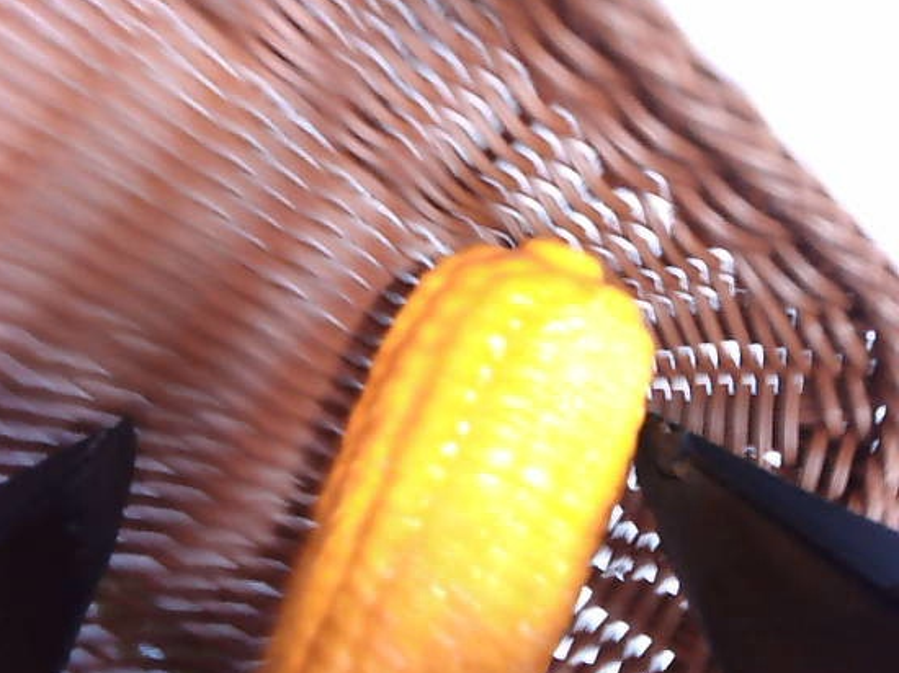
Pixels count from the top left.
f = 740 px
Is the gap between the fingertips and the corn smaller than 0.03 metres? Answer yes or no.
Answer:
No.
